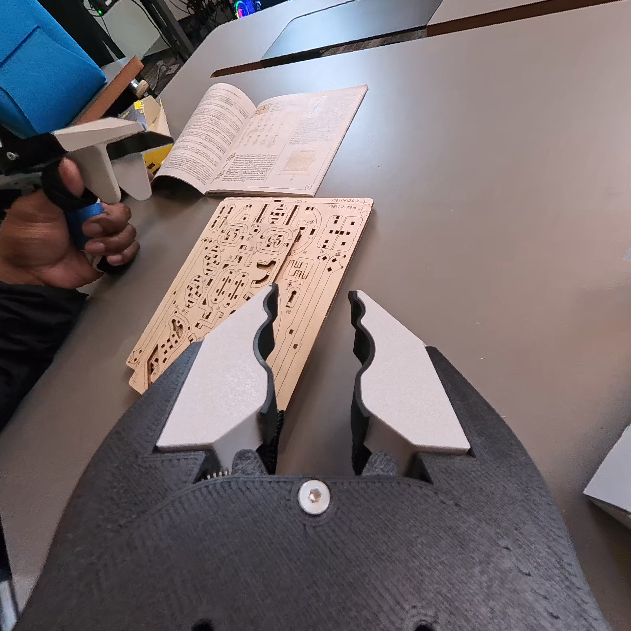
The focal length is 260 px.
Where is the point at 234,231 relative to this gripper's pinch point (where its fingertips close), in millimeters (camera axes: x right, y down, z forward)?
(-72, -61, 87)

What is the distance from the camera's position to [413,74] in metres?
0.247

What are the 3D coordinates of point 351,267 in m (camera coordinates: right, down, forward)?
(0.026, -0.034, 0.190)

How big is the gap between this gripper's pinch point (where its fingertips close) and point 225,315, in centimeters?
8.4

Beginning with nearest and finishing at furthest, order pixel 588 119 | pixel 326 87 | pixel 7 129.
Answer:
1. pixel 588 119
2. pixel 326 87
3. pixel 7 129

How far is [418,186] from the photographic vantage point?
195 millimetres

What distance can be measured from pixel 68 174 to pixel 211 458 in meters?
0.290

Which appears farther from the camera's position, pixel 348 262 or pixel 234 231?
pixel 234 231

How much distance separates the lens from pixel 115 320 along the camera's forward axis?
0.919ft

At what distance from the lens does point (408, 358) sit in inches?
3.52

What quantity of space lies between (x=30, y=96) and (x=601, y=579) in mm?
1273

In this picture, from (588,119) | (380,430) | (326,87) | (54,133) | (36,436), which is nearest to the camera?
(380,430)

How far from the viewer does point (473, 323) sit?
0.474 feet

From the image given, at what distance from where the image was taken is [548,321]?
13.1 centimetres

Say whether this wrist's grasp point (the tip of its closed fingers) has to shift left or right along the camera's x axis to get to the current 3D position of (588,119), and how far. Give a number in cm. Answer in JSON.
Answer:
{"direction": "right", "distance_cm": 17.0}

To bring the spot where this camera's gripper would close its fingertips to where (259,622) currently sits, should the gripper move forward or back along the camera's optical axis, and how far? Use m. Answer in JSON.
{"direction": "back", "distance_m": 0.116}

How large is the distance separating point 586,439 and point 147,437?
0.528 ft

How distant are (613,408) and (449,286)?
85 mm

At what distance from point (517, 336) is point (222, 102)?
0.391m

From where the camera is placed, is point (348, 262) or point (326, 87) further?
point (326, 87)

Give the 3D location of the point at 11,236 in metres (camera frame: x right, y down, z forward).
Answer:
(-0.275, -0.072, 0.240)

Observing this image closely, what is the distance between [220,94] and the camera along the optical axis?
324mm

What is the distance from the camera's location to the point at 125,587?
40mm

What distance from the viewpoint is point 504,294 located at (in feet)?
0.471

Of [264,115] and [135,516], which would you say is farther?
[264,115]

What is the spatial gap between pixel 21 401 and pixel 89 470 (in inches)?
14.33

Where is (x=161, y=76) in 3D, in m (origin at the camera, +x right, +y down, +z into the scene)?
(-1.653, -2.561, 2.836)
